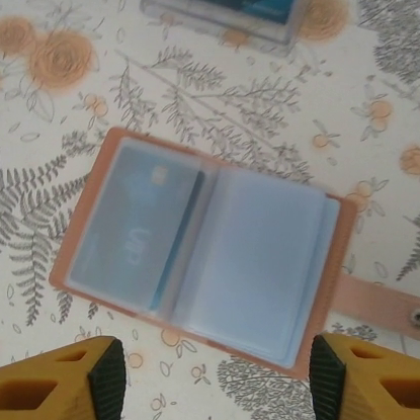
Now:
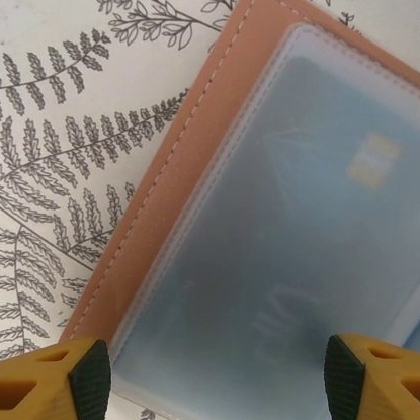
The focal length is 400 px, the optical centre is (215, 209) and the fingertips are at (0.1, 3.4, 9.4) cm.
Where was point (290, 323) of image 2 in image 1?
[139, 244]
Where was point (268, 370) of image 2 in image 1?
[134, 267]
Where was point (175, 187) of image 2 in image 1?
[90, 203]
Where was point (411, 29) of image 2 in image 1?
[171, 132]
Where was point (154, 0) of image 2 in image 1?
[80, 142]
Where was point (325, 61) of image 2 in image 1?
[135, 146]
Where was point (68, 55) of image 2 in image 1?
[52, 164]
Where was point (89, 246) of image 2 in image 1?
[61, 234]
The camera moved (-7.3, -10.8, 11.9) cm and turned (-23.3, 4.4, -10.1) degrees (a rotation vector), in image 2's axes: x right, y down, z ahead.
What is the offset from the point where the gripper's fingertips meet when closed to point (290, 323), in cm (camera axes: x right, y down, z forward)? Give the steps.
Match in image 1: (139, 244)
Lens distortion: small
Without the rotation = (139, 244) rotated by (23.3, -4.4, 10.1) degrees = (111, 58)
Parallax in y = 58 - 323 = -265 px
Pixels from centre = 58 - 209 = -151 px
Depth = (focal length × move down - pixels from centre × move ahead) / parallax = (400 × (-10.8) - (-151) × 11.9) / (-265) = (-4320 - (-1796.9)) / (-265) = -2523.1 / (-265) = 9.5 cm
Right of the camera = (x - centre x) × depth / focal length = (290 - 215) × 9.5 / 400 = 1.8 cm
Down from the camera = (y - centre y) × depth / focal length = (323 - 209) × 9.5 / 400 = 2.7 cm
Offset = (right, down, depth) - fingertips = (1.8, 2.7, 9.5) - (0.1, 3.4, 9.4) = (1.7, -0.7, 0.1) cm
Between the fingers? yes
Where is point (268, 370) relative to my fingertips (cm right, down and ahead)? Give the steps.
Match in image 1: (134, 267)
Lens distortion: small
Without the rotation = (134, 267) rotated by (23.3, -4.4, 10.1) degrees = (103, 83)
Parallax in y = 83 - 370 = -287 px
Pixels from centre = 83 - 209 = -126 px
Depth = (focal length × move down - pixels from centre × move ahead) / parallax = (400 × (-10.8) - (-126) × 11.9) / (-287) = (-4320 - (-1499.4)) / (-287) = -2820.6 / (-287) = 9.8 cm
Right of the camera = (x - centre x) × depth / focal length = (268 - 215) × 9.8 / 400 = 1.3 cm
Down from the camera = (y - centre y) × depth / focal length = (370 - 209) × 9.8 / 400 = 3.9 cm
Offset = (right, down, depth) - fingertips = (1.3, 3.9, 9.8) - (0.1, 3.4, 9.4) = (1.2, 0.5, 0.4) cm
Between the fingers? yes
